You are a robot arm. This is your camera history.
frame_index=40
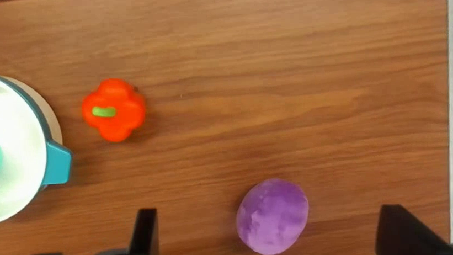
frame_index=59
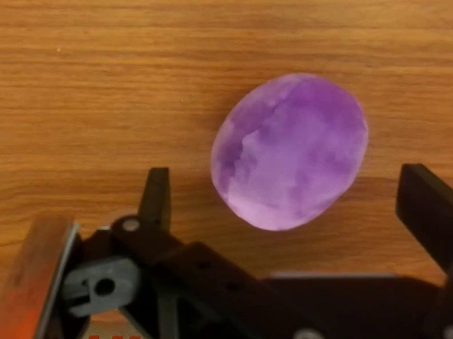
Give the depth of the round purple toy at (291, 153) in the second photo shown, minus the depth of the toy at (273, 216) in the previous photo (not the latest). -178 mm.
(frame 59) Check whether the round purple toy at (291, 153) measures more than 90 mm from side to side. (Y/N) N.
